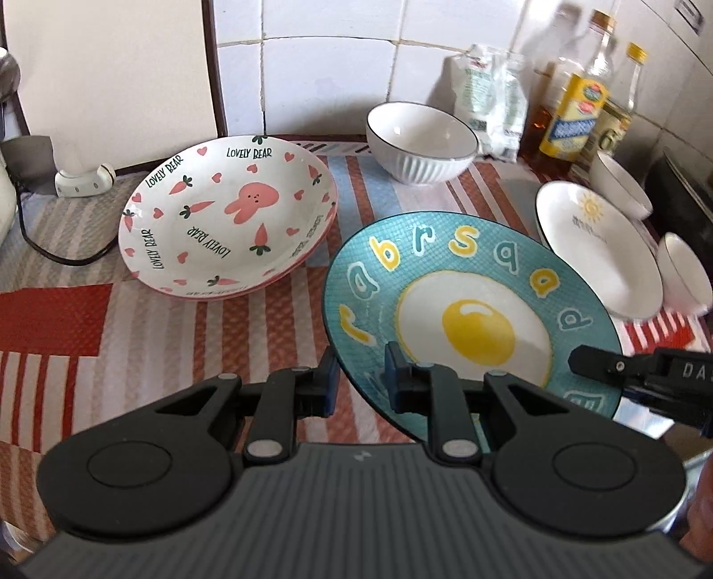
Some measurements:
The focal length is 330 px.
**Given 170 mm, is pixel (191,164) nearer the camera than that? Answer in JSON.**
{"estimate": false}

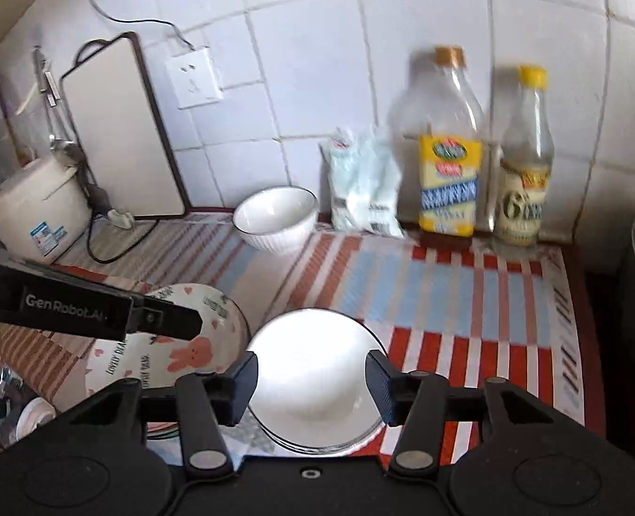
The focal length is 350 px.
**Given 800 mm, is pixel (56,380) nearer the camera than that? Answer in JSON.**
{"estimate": true}

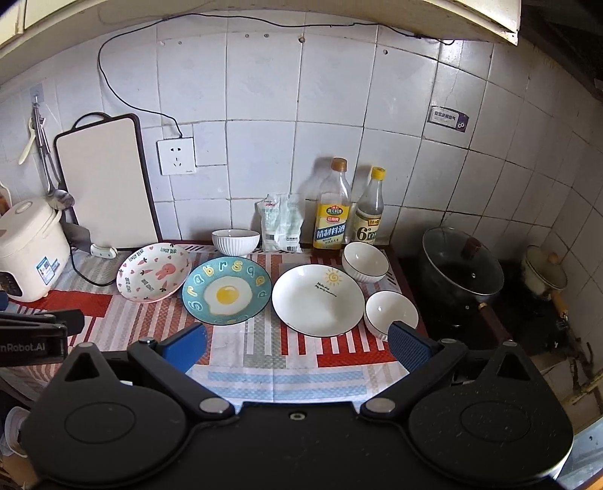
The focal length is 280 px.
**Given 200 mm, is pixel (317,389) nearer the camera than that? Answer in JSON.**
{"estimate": false}

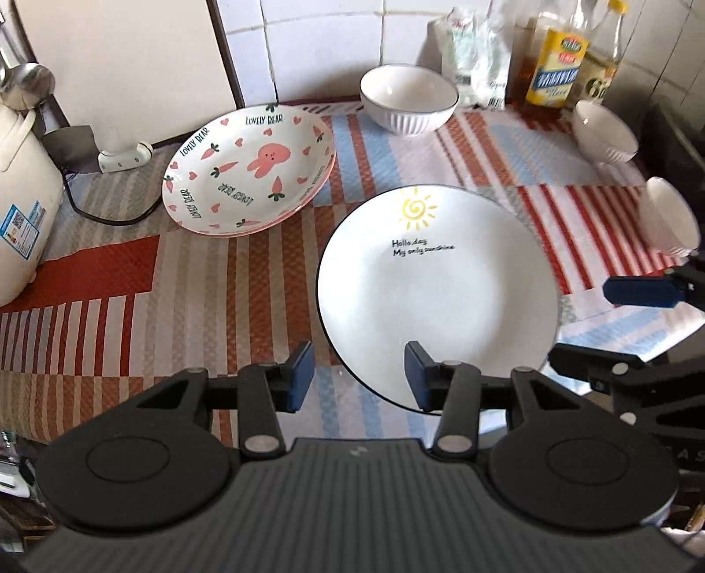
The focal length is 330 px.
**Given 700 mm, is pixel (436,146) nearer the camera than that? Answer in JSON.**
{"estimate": true}

